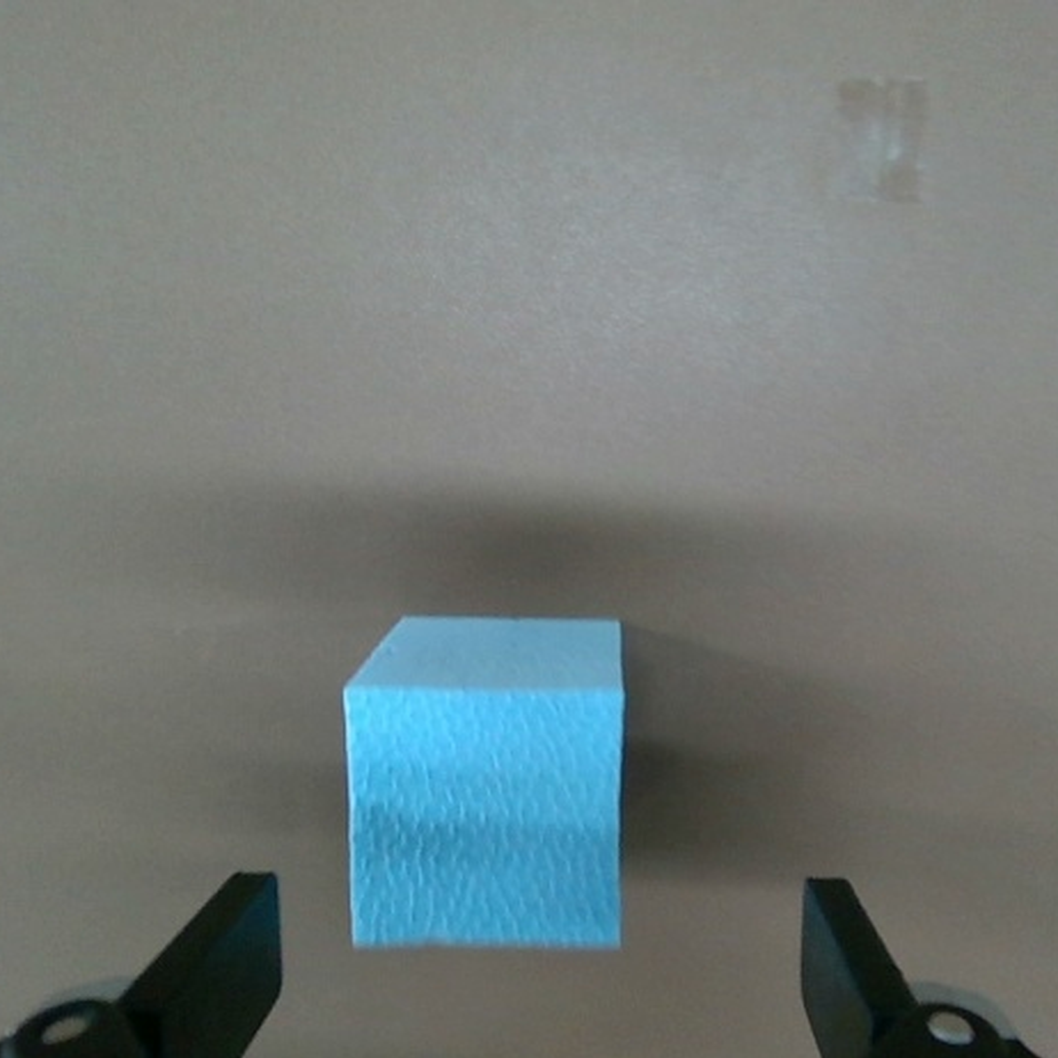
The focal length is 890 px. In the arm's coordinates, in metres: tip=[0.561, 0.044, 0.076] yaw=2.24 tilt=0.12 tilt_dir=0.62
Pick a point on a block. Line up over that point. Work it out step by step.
Block: pixel (488, 779)
Going straight down, the gripper lands at: (545, 884)
Error right in the picture ≈ -0.010 m
Error up in the picture ≈ 0.021 m
Picture right, in the arm's axes = (cos(yaw), sin(yaw)) = (cos(2.24), sin(2.24)) = (-0.620, 0.784)
Picture up, in the arm's axes = (-sin(yaw), cos(yaw)) = (-0.784, -0.620)
Move = error right × picture right + error up × picture up = -0.010 × (-0.620, 0.784) + 0.021 × (-0.784, -0.620) = (-0.010, -0.021) m
Goal = tip + move = (0.561, 0.044) + (-0.010, -0.021) = (0.551, 0.023) m
Distance to move = √((-0.010)² + (-0.021)²) = 0.023 m
Lined up already (within 0.02 m)? 0.023 ≥ 0.02, so no
